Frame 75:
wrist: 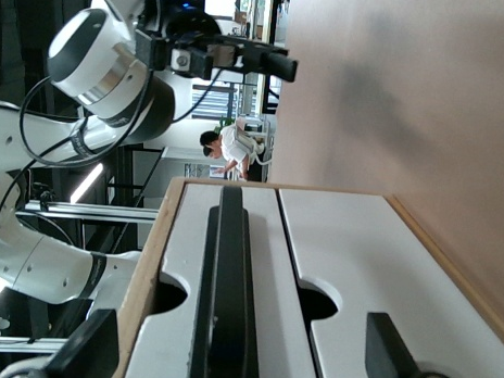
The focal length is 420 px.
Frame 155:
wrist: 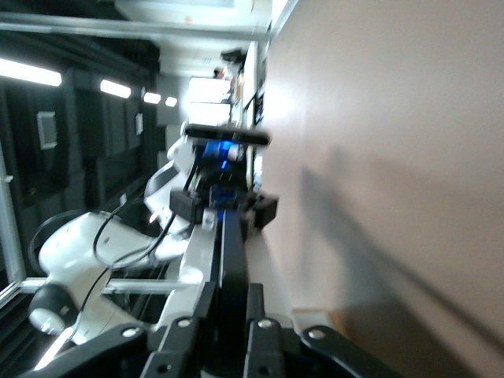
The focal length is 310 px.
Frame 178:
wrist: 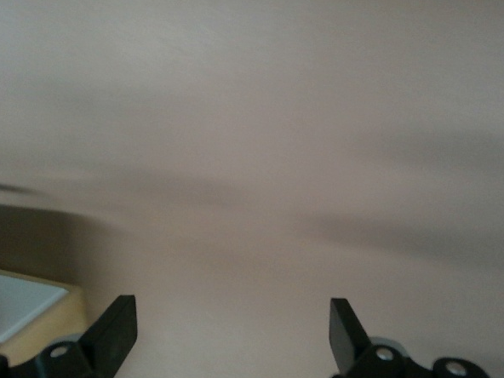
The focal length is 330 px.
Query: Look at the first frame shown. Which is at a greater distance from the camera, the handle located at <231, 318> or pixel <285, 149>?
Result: pixel <285, 149>
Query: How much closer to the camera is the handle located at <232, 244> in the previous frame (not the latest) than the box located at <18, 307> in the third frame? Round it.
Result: 26 centimetres
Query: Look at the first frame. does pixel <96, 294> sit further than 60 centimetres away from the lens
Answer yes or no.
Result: yes
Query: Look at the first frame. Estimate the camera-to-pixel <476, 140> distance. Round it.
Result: about 26 centimetres
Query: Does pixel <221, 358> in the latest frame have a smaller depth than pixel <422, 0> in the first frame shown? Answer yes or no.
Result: no
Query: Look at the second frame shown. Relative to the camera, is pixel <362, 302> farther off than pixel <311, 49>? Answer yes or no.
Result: no
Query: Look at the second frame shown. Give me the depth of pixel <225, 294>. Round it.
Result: about 14 centimetres
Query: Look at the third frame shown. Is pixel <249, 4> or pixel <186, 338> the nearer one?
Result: pixel <249, 4>
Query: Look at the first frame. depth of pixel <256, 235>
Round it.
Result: about 29 centimetres
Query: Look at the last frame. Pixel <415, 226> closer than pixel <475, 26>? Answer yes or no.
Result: no
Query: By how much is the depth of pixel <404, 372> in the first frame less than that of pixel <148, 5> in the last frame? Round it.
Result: 22 centimetres
